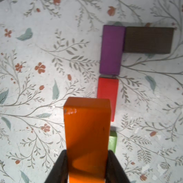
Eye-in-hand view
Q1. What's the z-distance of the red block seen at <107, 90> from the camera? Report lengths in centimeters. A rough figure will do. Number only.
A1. 17

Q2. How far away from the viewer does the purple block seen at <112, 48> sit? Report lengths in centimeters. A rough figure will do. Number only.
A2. 16

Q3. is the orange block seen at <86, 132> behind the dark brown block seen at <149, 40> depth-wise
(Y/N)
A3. N

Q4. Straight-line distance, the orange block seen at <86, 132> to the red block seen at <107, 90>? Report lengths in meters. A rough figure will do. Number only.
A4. 0.10

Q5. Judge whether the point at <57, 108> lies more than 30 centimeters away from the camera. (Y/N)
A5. N

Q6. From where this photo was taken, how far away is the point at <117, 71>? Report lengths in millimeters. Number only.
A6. 161

